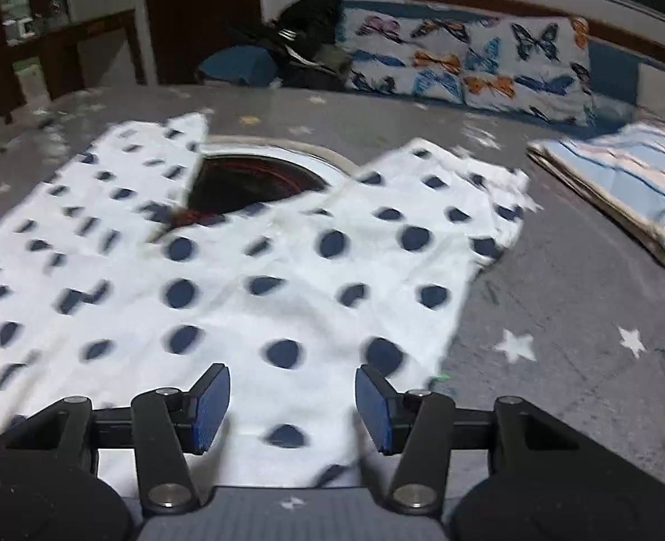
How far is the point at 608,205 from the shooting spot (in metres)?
0.30

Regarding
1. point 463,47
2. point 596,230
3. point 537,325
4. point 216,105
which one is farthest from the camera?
point 463,47

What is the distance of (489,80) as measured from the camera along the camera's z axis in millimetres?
1553

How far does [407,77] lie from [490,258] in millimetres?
1584

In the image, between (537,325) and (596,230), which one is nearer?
(537,325)

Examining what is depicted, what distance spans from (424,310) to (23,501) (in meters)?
0.20

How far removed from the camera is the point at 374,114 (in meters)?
0.48

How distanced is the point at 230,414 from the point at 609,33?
248.0 cm

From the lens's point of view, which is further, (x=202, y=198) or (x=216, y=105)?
(x=216, y=105)

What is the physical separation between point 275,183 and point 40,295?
0.693 ft

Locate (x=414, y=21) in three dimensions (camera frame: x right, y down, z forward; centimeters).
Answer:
(39.0, -109.6, 159.3)

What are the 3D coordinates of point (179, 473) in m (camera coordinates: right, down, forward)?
(-0.025, 0.034, 0.060)

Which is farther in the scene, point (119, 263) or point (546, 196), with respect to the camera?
point (546, 196)

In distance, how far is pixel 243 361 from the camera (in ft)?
0.65

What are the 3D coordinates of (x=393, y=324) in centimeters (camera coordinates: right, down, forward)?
(3.1, 2.8, 21.2)

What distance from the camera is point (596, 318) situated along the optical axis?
22.3 cm

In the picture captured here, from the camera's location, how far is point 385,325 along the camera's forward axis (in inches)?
8.36

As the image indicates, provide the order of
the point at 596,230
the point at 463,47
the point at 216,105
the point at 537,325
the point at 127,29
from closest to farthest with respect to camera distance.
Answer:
the point at 537,325 → the point at 596,230 → the point at 216,105 → the point at 463,47 → the point at 127,29

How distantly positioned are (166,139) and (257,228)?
227mm

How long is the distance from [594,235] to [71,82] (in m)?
3.40

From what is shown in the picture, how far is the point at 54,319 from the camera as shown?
0.21m

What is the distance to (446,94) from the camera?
157.3 centimetres

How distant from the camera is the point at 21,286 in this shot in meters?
0.23
